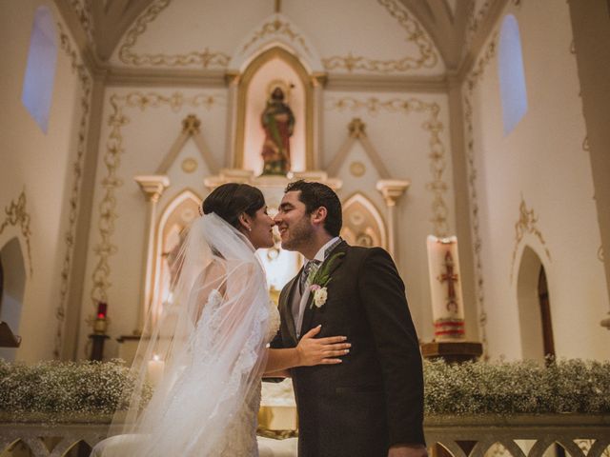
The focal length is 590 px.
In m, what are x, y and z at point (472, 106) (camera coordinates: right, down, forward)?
(2.36, -1.73, 8.27)

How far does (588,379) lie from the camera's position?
3.36 metres

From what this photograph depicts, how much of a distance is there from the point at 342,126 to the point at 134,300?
3806mm

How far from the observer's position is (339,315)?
229cm

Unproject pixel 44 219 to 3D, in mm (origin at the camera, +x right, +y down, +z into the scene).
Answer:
(-3072, -107, 6922)

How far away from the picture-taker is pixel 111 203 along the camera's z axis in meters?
8.16

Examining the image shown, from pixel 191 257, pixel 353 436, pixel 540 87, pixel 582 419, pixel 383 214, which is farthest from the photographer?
pixel 383 214

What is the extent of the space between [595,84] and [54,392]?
4.48 meters

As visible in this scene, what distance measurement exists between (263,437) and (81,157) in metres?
5.33

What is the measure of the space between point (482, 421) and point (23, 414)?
2.55 m

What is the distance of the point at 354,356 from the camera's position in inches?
87.7

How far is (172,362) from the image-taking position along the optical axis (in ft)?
8.38

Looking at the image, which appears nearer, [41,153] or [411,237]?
[41,153]

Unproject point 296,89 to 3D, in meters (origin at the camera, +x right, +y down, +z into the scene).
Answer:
(-0.12, -2.10, 8.91)

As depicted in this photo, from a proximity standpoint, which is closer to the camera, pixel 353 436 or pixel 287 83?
pixel 353 436

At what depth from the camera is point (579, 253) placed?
5012mm

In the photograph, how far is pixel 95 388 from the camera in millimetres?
3301

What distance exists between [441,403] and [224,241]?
1617 mm

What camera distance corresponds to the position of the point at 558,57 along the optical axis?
5488 mm

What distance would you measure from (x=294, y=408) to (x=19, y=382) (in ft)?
7.17

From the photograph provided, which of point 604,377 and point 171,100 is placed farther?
point 171,100

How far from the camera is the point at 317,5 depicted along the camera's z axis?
913 cm

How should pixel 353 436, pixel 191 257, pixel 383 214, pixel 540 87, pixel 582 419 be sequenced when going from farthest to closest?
pixel 383 214 > pixel 540 87 > pixel 582 419 > pixel 191 257 > pixel 353 436
